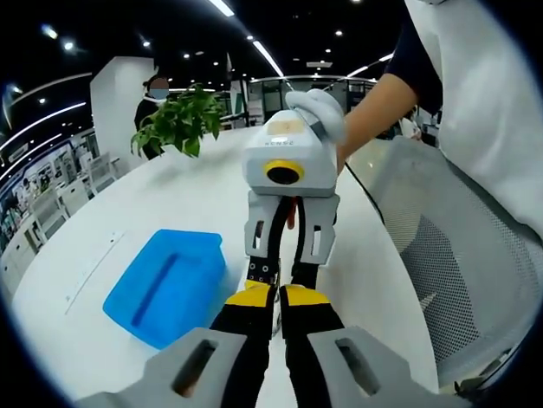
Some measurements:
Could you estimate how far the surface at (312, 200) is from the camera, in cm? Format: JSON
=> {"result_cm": 15.9}
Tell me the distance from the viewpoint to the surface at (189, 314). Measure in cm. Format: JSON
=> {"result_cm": 14.8}
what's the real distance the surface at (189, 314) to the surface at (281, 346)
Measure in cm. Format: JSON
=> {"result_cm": 10.0}
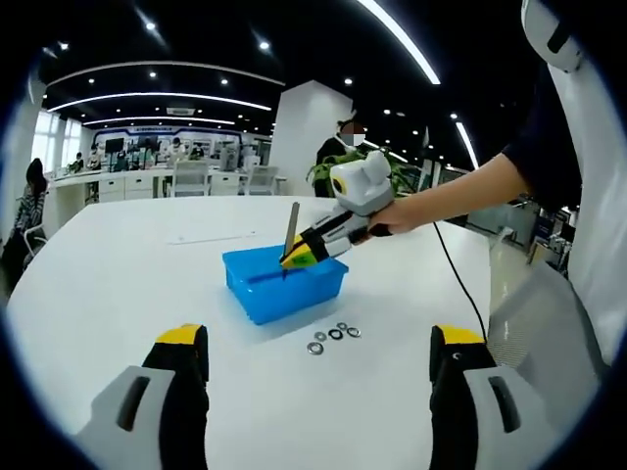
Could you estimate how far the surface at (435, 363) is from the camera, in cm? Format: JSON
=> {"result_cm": 7.5}
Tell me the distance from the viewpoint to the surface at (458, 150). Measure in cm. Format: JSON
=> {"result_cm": 407.5}
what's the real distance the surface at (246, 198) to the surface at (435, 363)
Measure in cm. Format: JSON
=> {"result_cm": 109.3}
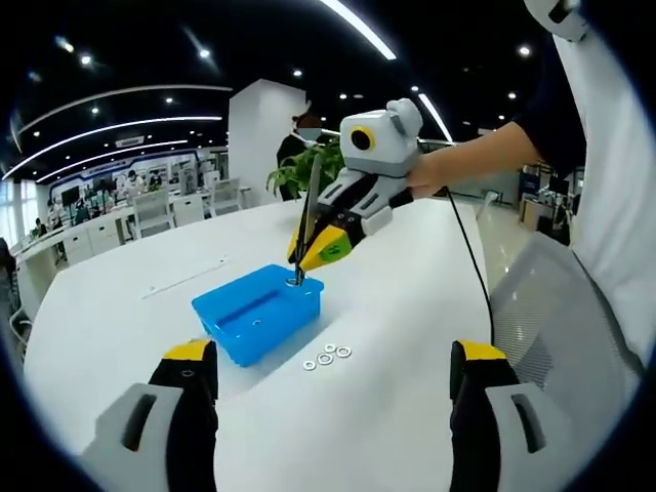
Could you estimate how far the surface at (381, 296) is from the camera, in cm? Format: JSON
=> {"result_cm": 37.1}
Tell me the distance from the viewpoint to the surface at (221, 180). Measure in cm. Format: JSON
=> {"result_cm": 253.3}
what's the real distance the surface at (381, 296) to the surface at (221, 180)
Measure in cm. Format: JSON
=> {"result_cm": 284.2}
